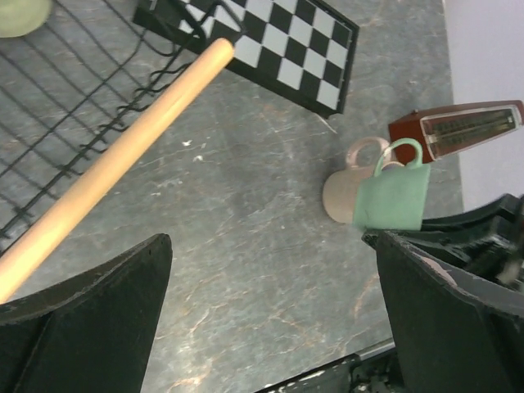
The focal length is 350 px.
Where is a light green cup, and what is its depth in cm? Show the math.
Position in the image: (390, 196)
Endpoints: (363, 180), (427, 190)
Span in the image = √((427 − 363)² + (190 − 180)²) = 65 px
Real span ≈ 6.1 cm
Depth = focal length × real span ÷ span in the image = 350 × 6.1 ÷ 65 = 32.8 cm
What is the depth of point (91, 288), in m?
0.088
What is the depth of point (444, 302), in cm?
8.9
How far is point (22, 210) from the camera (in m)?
0.362
